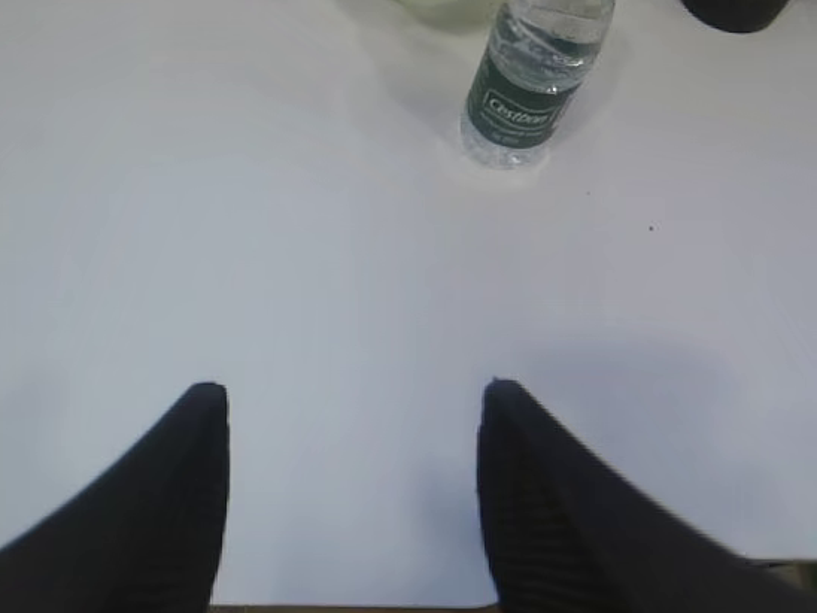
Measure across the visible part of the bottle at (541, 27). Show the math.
Actual span ~ 5.8 cm
Opposite edges: (501, 7), (596, 54)
Apparent span = sqrt((596 - 501)**2 + (54 - 7)**2) = 106 px
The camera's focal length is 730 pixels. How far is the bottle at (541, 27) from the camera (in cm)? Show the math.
Distance = focal length * actual span / apparent span = 730 * 5.8 / 106 = 39.9 cm
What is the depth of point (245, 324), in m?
0.43
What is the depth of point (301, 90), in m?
0.51
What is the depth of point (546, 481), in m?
0.09
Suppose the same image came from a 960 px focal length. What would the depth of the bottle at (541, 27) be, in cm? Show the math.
Distance = focal length * actual span / apparent span = 960 * 5.8 / 106 = 52.5 cm
